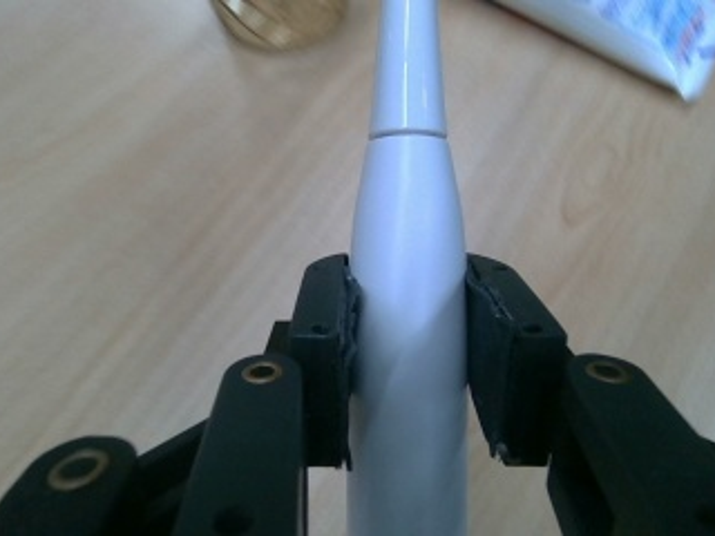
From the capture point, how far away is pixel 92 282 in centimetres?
20.7

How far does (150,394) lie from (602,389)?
0.564 ft

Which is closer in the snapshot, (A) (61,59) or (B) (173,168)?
(B) (173,168)

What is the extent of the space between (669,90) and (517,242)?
11.1 cm

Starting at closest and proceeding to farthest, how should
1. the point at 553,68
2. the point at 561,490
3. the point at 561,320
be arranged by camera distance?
the point at 561,490 < the point at 561,320 < the point at 553,68

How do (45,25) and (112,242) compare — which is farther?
(45,25)

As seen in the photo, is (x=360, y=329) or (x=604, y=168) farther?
(x=604, y=168)

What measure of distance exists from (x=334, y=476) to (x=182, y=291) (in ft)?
0.318

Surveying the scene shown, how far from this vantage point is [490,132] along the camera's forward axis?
0.224 meters

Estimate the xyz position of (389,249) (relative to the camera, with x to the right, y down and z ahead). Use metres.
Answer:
(0.006, -0.004, 0.090)

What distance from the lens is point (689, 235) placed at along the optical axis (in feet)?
0.665

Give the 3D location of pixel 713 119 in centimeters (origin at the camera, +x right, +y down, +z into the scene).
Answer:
(16.4, -6.8, 22.1)

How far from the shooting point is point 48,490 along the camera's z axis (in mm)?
53

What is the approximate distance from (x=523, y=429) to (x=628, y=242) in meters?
0.158

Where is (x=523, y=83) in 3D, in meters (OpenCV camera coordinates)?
(0.080, -0.089, 0.233)

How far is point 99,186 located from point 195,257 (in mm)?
61

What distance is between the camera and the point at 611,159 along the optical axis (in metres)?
0.217

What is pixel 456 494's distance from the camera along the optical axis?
8.9 centimetres

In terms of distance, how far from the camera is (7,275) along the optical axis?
21.0 centimetres

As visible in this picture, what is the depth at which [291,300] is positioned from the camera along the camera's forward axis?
20.1 centimetres

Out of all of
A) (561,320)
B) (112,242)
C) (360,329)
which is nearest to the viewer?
(360,329)

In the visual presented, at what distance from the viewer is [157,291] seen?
0.670 feet

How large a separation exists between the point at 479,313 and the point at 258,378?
0.136 feet
